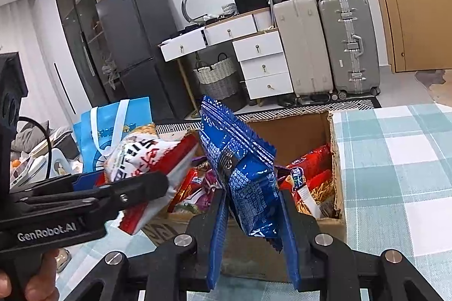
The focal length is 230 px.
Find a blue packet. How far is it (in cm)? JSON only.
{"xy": [241, 160], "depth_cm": 10.9}
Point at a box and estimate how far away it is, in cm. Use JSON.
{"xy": [248, 256], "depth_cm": 17.8}
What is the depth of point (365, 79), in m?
1.46
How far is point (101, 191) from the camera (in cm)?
11.1
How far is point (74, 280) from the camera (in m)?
0.24
